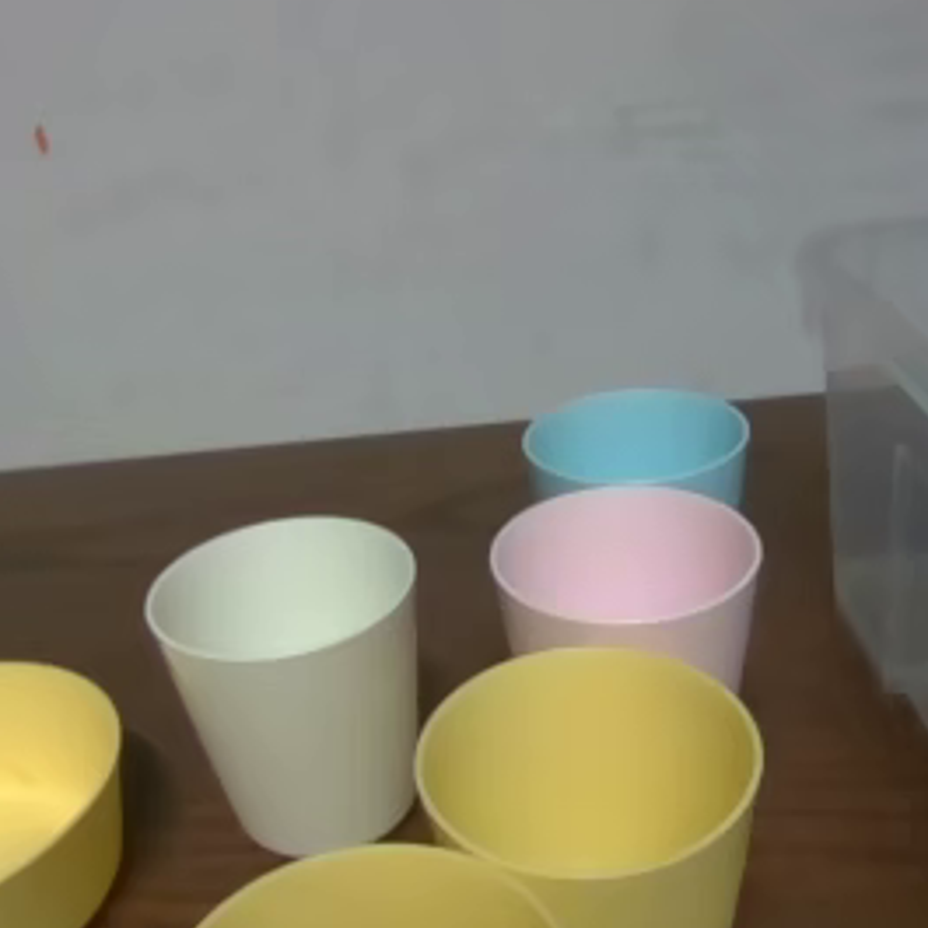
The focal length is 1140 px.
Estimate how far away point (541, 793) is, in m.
0.295
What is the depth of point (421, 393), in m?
0.606
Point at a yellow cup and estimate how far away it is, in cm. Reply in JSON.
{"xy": [590, 754], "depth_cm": 29.4}
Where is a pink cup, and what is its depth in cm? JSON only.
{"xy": [628, 562], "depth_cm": 35.6}
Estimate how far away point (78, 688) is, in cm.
35.5
